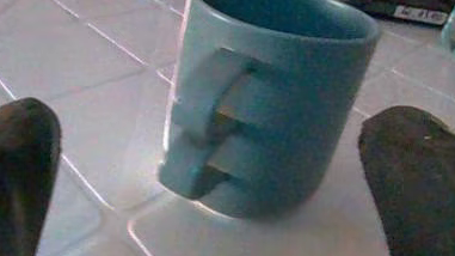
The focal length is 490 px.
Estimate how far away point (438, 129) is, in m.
0.08
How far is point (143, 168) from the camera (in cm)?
23.4
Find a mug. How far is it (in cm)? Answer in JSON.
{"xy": [270, 99], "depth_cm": 18.6}
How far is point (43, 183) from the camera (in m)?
0.09
